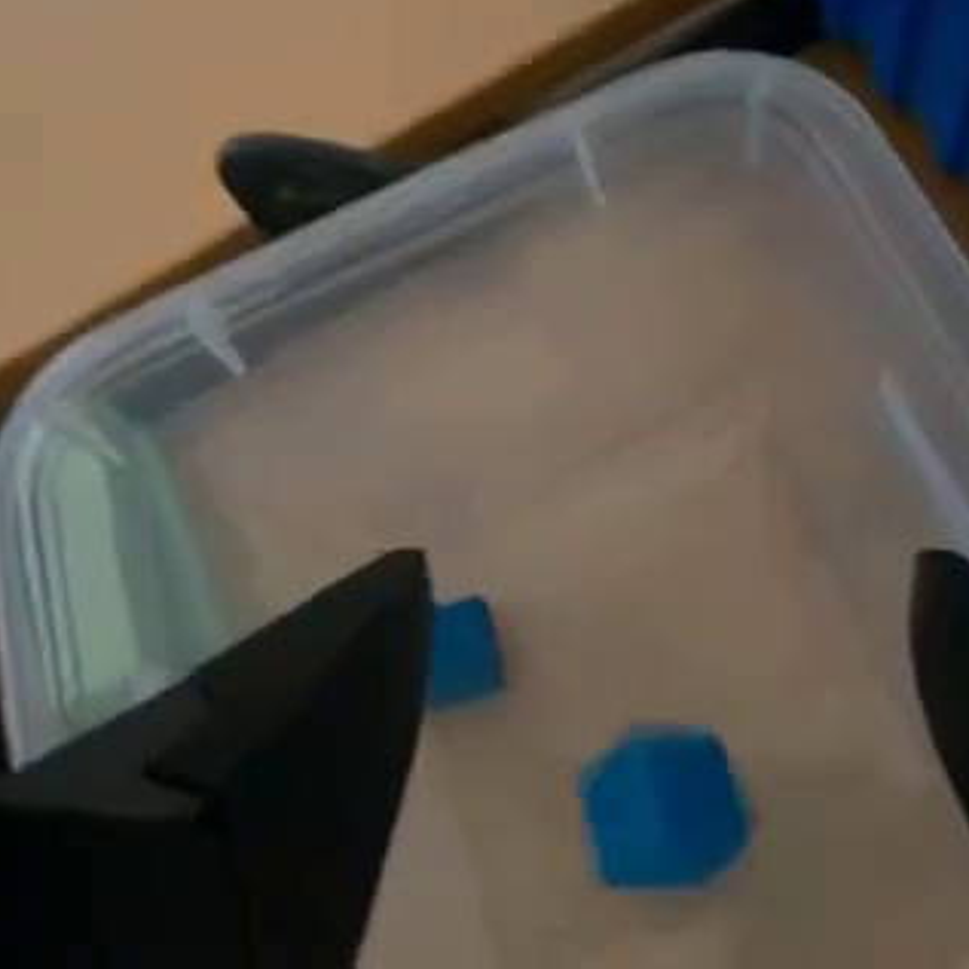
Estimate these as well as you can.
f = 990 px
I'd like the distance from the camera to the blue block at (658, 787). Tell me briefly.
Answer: The range from the camera to the blue block at (658, 787) is 0.271 metres.
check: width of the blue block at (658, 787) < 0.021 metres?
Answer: no
